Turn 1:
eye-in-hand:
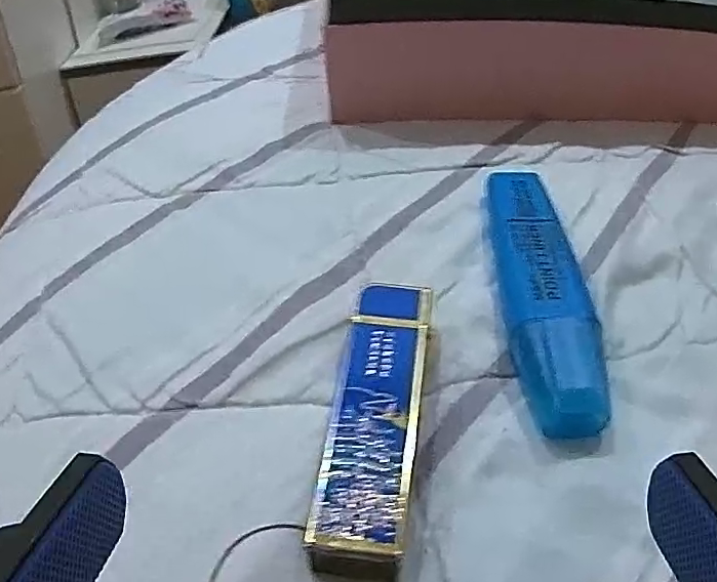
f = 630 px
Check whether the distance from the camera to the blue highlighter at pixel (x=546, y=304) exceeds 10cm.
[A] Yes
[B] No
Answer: A
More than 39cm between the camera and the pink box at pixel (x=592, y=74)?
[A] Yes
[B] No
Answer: B
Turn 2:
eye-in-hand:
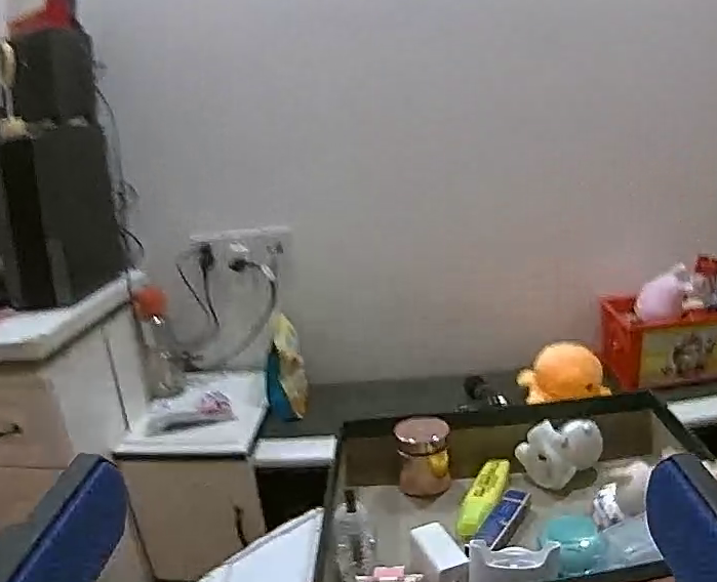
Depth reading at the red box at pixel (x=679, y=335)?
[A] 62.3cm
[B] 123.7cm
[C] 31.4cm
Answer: B
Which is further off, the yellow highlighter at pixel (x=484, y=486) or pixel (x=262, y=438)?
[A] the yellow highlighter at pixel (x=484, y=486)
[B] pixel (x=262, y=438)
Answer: B
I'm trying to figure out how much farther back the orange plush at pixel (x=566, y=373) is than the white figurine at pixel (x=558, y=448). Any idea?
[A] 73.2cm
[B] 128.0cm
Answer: A
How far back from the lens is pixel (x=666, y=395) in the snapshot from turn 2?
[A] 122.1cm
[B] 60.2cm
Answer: A
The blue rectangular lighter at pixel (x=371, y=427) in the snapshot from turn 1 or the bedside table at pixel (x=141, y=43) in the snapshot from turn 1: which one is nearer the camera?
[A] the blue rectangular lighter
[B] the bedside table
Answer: A
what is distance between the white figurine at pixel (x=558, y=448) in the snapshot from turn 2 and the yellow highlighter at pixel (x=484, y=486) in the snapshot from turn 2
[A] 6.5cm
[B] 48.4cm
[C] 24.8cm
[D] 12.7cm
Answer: A
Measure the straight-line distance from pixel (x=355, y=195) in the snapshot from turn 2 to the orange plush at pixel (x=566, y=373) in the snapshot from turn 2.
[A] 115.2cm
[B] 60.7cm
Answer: B
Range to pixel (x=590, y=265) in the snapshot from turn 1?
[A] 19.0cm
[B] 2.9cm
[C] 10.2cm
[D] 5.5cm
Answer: A
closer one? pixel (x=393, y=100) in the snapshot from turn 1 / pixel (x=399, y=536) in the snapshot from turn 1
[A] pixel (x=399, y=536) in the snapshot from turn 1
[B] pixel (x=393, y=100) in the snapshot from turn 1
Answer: A
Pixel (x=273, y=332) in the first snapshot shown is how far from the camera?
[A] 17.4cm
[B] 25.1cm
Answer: A
